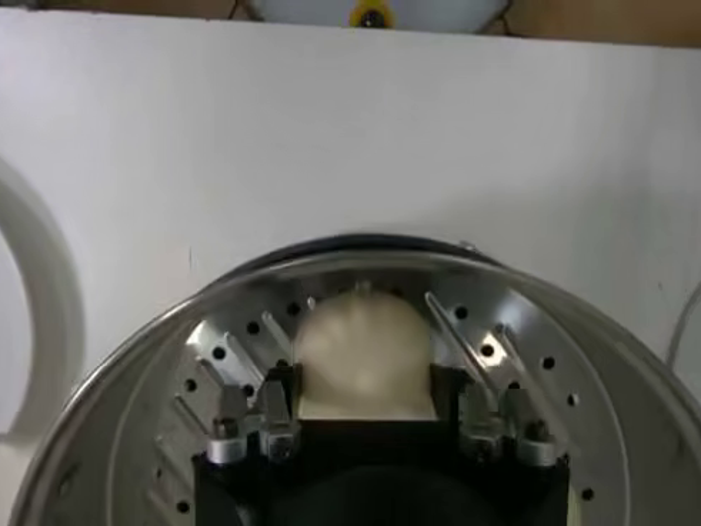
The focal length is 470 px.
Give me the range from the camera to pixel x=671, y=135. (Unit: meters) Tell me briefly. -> In camera coordinates, pixel x=671, y=135 has a depth of 0.384 m.
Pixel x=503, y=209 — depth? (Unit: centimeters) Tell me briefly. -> The depth of pixel x=503, y=209 is 38.2 cm.
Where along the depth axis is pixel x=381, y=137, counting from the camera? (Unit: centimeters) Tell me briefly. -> From where the picture was taken, pixel x=381, y=137 is about 37.5 cm away.
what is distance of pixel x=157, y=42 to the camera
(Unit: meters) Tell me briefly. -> From where the picture was taken, pixel x=157, y=42 is about 0.361 m away.
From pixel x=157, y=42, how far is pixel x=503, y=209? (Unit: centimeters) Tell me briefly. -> Taking depth into account, pixel x=157, y=42 and pixel x=503, y=209 are 30.4 cm apart.
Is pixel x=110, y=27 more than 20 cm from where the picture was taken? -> yes
